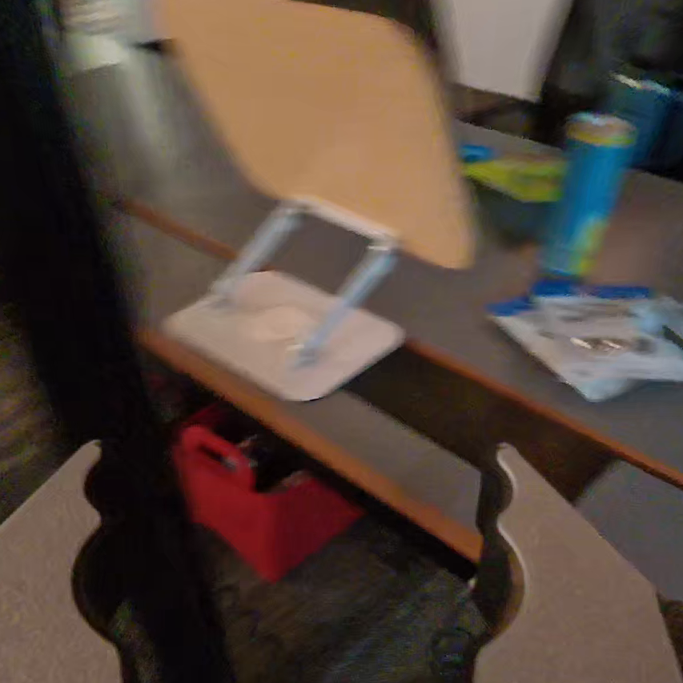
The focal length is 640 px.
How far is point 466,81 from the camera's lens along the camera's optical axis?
13.156 ft

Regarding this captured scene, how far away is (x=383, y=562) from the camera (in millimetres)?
1345

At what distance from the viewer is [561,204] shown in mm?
814

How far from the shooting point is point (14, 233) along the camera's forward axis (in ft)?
0.64

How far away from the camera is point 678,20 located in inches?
52.47

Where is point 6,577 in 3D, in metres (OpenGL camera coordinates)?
(-0.049, -0.034, -0.085)

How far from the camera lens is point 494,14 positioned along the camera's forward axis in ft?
12.37

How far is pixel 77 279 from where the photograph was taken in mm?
206

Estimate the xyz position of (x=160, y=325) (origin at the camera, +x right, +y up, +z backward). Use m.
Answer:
(-0.208, 0.010, -0.752)

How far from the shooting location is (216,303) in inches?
30.02

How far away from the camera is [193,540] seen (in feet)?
0.97
